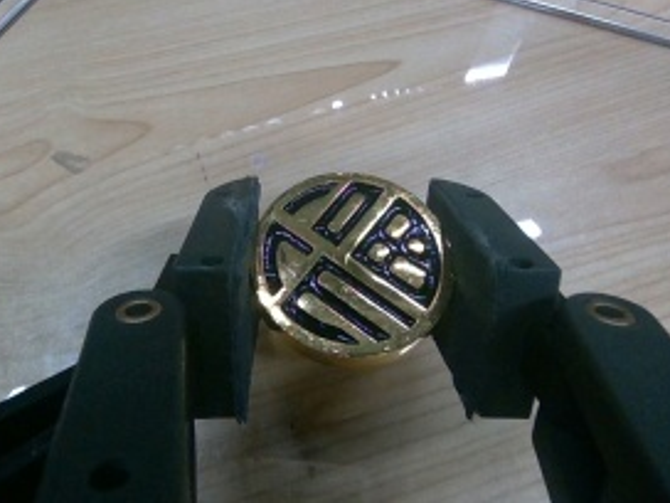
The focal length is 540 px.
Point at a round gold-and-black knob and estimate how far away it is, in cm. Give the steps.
Position in the image: (351, 265)
Edges: (354, 173), (354, 361)
Apparent span = 361 - 173 = 188 px
Physical span ≈ 2.8 cm
Distance = focal length * physical span / apparent span = 540 * 2.8 / 188 = 8.0 cm
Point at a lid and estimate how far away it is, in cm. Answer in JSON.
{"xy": [570, 97], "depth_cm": 15.1}
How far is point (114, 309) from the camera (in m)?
0.069
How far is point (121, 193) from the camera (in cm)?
13.1
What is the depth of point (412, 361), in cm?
11.2
